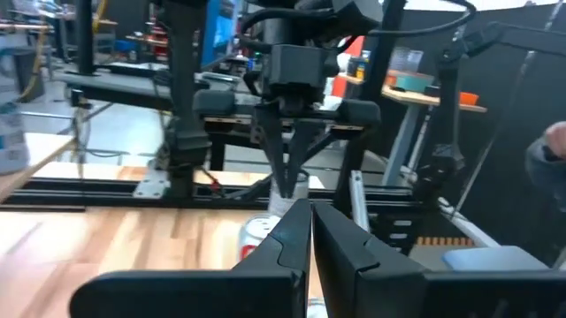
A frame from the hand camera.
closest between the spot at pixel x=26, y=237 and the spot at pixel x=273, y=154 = the spot at pixel x=273, y=154
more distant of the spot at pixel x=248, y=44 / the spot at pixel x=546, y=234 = the spot at pixel x=546, y=234
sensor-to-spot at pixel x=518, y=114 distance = 2.039 meters
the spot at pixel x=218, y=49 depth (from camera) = 1.048 meters
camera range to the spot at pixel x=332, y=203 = 0.675 meters
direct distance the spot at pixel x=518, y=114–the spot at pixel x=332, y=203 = 2.125 meters
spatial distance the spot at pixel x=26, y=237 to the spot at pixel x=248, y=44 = 0.467 meters
